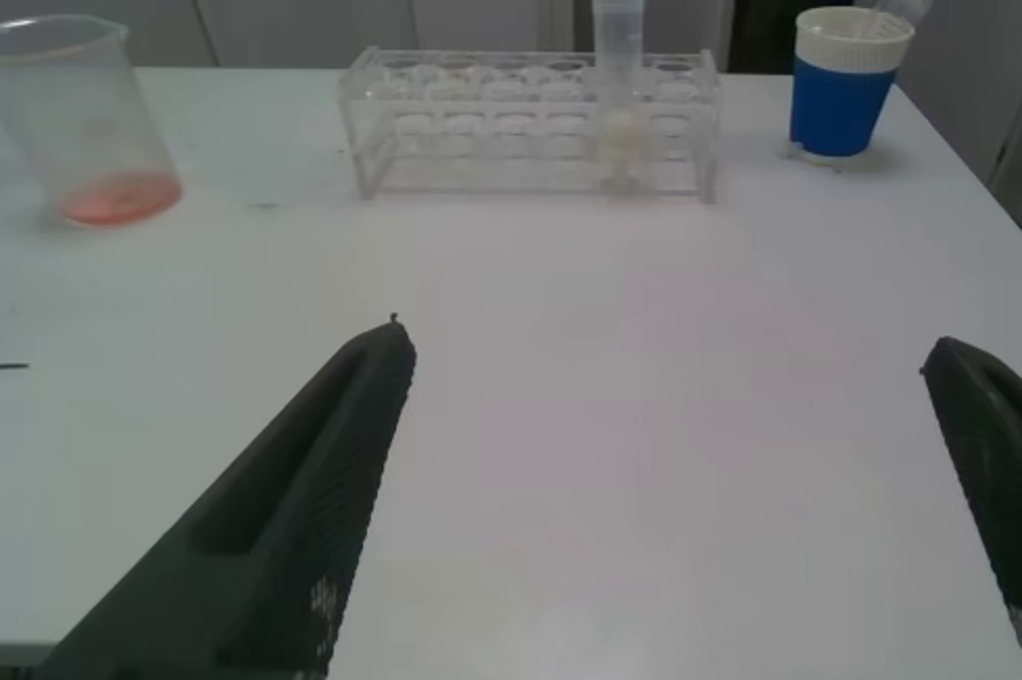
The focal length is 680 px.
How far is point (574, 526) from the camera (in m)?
0.264
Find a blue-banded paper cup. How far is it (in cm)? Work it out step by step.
Position in the image: (852, 49)
Opposite edges: (795, 82), (889, 89)
Apparent size = sqrt((889 - 795)^2 + (89 - 82)^2) = 94 px
Actual size ≈ 6.3 cm
Depth = focal length * actual size / apparent size = 680 * 6.3 / 94 = 45.6 cm
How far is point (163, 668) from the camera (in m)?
0.063
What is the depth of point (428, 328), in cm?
35.3
